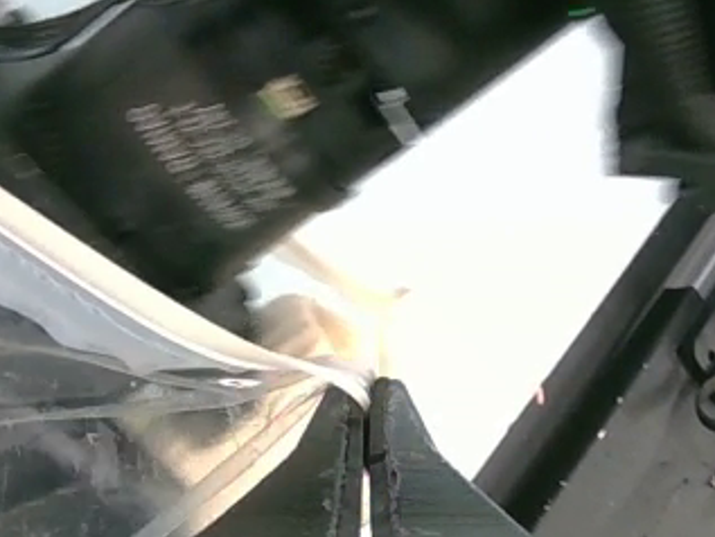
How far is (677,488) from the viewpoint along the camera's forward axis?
1.433 feet

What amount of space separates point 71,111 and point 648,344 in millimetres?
349

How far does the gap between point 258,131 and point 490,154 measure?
0.24m

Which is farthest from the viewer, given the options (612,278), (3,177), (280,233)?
(612,278)

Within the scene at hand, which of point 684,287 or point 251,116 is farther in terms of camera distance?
point 684,287

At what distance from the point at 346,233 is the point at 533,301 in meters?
0.10

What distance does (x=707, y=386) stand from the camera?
444 mm

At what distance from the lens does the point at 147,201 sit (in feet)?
0.52

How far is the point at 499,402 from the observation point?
386mm

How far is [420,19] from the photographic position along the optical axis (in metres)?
0.15

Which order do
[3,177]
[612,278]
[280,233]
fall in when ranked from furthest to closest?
[612,278]
[280,233]
[3,177]

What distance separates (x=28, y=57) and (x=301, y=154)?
5.0 centimetres

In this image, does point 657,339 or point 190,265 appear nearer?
point 190,265

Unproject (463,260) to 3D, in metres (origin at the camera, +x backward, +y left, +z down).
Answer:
(-0.378, -0.045, -0.003)

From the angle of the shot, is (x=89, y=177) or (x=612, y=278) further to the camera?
(x=612, y=278)

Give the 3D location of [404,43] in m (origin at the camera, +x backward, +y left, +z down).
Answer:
(-0.156, -0.008, -0.039)

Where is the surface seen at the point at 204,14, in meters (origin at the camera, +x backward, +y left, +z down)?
(-0.155, 0.027, -0.044)

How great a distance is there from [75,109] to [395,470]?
91mm

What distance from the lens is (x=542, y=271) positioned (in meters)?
0.40

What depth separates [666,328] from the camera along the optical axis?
1.439 feet

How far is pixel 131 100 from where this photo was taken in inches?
6.12

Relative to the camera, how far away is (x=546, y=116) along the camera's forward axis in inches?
16.00
